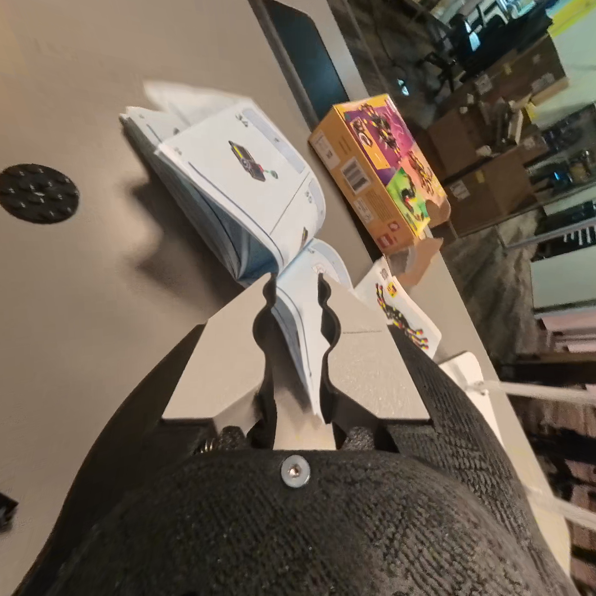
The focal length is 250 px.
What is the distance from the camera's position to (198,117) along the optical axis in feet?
0.672

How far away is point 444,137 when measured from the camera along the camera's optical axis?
7.028 feet

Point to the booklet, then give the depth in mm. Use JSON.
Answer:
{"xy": [238, 180], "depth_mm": 154}

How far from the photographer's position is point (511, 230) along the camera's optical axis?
11.733 ft

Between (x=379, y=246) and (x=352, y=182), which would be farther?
(x=379, y=246)

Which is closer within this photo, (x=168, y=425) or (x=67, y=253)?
(x=168, y=425)

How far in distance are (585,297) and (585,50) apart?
3427mm

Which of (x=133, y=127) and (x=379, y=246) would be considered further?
(x=379, y=246)

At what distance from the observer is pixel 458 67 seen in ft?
9.857

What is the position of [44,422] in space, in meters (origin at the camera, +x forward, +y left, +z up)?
(0.119, 0.121, -0.060)

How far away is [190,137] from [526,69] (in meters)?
3.947

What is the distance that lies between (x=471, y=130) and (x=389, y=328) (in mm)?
2729

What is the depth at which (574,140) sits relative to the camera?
145.03 inches

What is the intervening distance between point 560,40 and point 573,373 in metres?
4.731

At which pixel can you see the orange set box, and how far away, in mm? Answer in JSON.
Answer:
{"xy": [380, 167], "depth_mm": 261}

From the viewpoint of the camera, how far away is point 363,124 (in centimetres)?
26.3

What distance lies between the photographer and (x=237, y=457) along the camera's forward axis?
52 mm

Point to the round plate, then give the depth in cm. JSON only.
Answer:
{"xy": [38, 198], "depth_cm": 13.4}

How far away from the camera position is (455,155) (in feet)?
7.039

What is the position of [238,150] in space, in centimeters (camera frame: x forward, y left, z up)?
(16.7, 4.0, 9.8)

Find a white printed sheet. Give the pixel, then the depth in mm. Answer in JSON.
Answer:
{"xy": [399, 309], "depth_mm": 298}
